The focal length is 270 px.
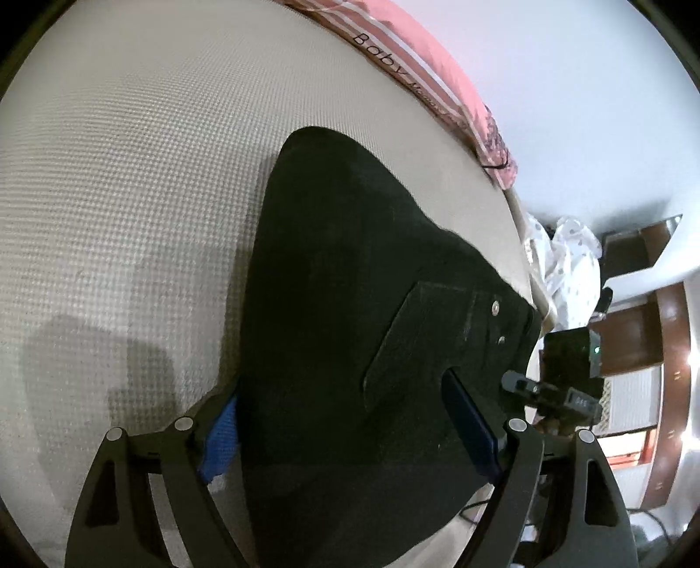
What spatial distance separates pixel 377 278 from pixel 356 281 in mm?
12

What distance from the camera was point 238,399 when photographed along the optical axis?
0.310 ft

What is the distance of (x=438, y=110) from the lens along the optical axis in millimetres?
363

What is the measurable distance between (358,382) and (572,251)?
130.2 cm

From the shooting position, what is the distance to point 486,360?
190 millimetres

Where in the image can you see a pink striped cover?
(419, 57)

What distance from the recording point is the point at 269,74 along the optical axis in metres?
0.156

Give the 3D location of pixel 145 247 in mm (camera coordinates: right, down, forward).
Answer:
(-93, -22, 94)

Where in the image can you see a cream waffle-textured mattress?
(131, 174)

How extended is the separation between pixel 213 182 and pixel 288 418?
0.400ft

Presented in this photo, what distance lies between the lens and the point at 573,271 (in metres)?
0.865

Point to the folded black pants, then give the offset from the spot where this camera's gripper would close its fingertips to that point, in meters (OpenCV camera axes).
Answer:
(350, 328), offset (0.000, -0.020, -0.015)

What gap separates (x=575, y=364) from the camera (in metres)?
0.222

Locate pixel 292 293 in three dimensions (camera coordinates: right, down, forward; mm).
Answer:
(-24, -1, 110)

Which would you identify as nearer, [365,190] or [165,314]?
[165,314]

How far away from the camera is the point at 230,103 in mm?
131

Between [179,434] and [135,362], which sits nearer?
[179,434]

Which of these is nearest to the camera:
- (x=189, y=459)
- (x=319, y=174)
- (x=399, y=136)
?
(x=189, y=459)

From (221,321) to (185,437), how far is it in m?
0.062

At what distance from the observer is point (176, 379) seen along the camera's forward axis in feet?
0.311
